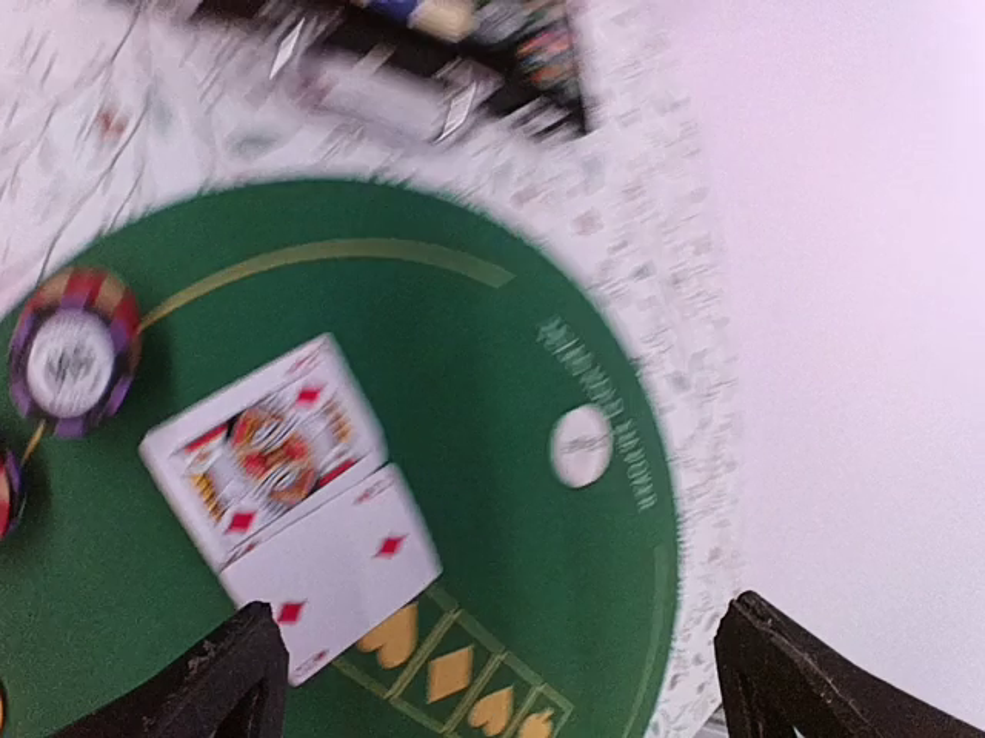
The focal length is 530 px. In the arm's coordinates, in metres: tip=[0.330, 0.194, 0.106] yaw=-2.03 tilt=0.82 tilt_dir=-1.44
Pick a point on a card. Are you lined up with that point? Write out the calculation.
Card: at (357, 560)
Where the gripper would land, going straight down: (303, 516)
Error right in the image: about 0.020 m
Error up in the image: about -0.021 m
Image right, in the arm's axes = (cos(yaw), sin(yaw)) = (cos(-2.03), sin(-2.03)) = (-0.443, -0.896)
Image up, in the arm's axes = (-sin(yaw), cos(yaw)) = (0.896, -0.443)
Move = error right * image right + error up * image up = 0.020 * (-0.443, -0.896) + (-0.021) * (0.896, -0.443) = (-0.028, -0.009) m
Goal = tip + move = (0.330, 0.194) + (-0.028, -0.009) = (0.302, 0.185) m
Length of the move = sqrt((-0.028)^2 + (-0.009)^2) = 0.029 m
Lined up (within 0.02 m)? 0.029 >= 0.02, so no
